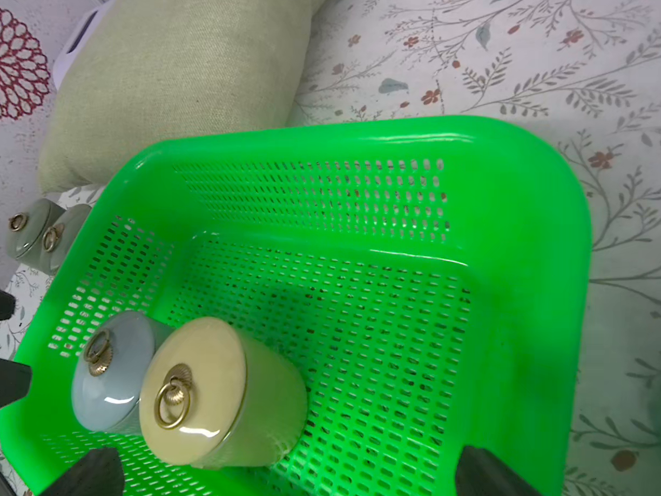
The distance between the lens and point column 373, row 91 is 15.3 inches.
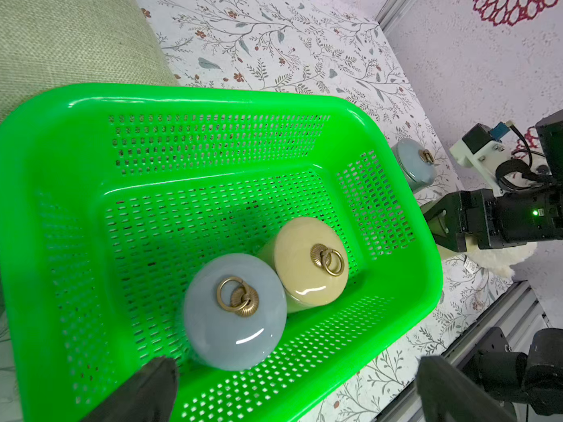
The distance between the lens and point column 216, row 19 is 17.5 inches.
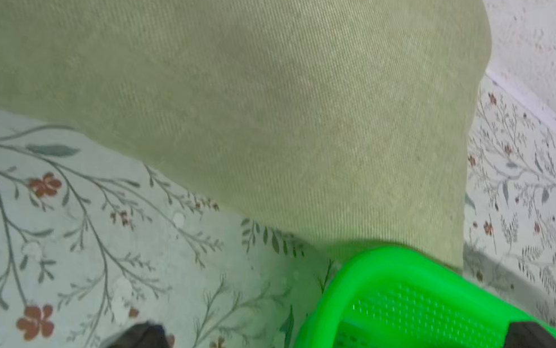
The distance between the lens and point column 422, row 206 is 10.0 inches.
